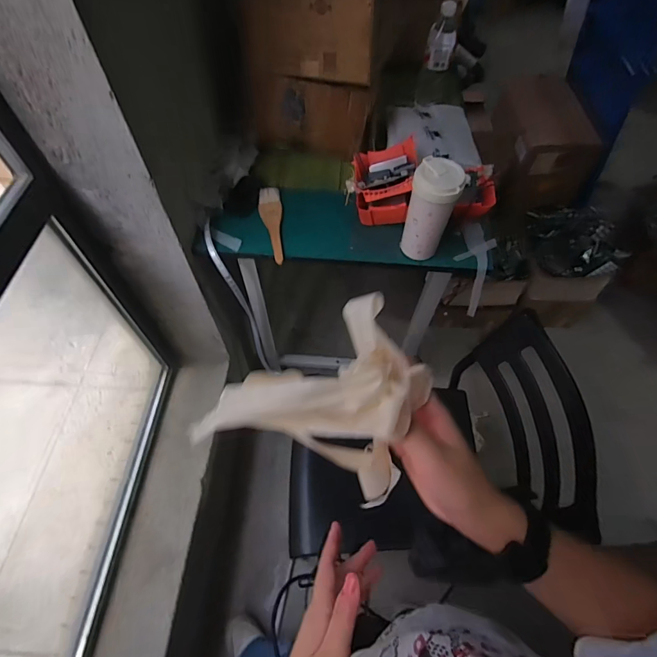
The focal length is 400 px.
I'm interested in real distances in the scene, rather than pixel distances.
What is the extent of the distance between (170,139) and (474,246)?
59.7cm

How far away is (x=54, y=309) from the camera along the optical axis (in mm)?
647

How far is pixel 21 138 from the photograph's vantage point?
1.804 feet

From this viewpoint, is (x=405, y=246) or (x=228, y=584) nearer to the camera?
(x=405, y=246)

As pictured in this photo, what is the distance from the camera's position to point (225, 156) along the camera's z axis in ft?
2.817

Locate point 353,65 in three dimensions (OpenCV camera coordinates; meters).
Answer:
(0.045, -0.475, 0.712)

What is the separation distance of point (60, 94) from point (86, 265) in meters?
0.298

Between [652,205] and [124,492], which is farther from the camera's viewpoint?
[652,205]

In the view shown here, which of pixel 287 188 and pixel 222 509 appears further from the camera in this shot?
pixel 222 509

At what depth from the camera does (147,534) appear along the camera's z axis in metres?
0.894

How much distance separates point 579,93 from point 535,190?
35.5cm

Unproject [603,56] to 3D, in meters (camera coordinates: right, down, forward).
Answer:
(0.873, -0.862, 1.254)

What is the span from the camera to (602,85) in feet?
4.184

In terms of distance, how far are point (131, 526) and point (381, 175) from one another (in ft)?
3.082

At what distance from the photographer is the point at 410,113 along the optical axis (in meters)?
0.912

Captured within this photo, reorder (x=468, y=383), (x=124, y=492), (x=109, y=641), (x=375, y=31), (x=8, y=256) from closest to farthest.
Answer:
(x=8, y=256) < (x=375, y=31) < (x=109, y=641) < (x=124, y=492) < (x=468, y=383)

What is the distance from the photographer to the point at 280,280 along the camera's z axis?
1.603 metres

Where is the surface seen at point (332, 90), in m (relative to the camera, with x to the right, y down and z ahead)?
(0.008, -0.468, 0.779)

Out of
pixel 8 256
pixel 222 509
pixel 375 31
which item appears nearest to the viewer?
pixel 8 256

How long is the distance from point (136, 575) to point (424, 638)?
76.4cm

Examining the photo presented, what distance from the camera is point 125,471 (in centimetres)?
94.1

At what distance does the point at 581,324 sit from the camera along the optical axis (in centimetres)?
143.0

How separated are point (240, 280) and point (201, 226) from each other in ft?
0.564
